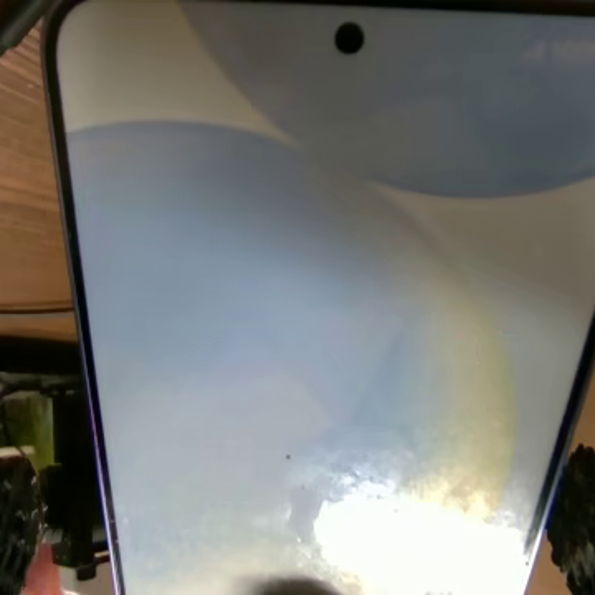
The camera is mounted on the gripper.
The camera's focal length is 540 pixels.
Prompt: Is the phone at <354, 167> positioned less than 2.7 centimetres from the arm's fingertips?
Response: no

